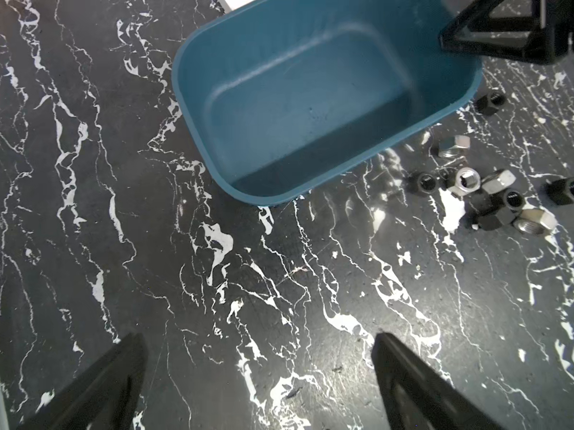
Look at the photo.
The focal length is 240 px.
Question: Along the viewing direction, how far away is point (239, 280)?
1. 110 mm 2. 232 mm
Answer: 2. 232 mm

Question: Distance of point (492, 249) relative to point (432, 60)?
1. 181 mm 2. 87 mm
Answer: 1. 181 mm

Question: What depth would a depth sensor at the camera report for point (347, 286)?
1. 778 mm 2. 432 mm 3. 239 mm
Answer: 3. 239 mm

